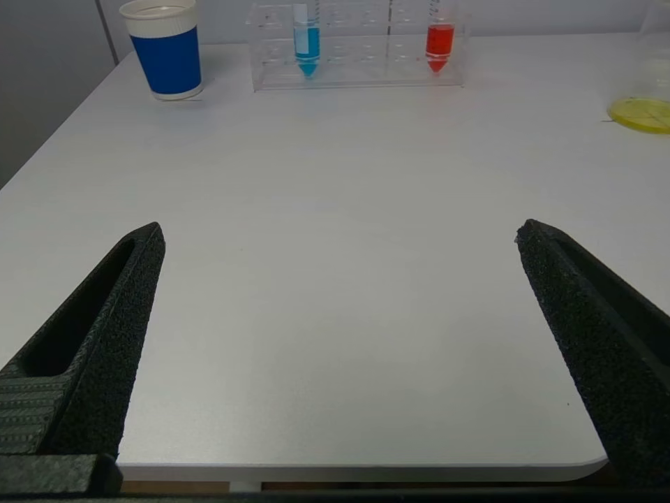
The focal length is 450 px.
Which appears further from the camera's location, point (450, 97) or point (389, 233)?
point (450, 97)

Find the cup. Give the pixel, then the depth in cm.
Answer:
(166, 45), 45.6 cm

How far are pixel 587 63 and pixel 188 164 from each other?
19.39 inches

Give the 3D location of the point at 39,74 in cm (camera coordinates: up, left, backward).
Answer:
(30.1, 50.2, -72.9)

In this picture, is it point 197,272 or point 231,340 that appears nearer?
point 231,340

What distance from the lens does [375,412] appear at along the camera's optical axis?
229 mm

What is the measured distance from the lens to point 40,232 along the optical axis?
13.22 inches

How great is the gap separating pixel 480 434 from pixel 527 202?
0.200 metres

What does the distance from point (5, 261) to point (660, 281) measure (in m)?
0.446

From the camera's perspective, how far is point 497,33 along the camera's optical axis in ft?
2.152

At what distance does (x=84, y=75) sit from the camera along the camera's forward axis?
2.393 feet

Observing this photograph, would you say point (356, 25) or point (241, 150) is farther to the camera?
point (356, 25)

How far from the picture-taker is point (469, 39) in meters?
0.633

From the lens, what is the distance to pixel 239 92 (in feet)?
1.685

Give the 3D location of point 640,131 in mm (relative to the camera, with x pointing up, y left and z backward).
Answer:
(113, -288, -436)

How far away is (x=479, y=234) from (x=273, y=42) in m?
0.337

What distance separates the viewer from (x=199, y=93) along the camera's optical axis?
0.517 m

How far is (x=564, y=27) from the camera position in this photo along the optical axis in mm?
653
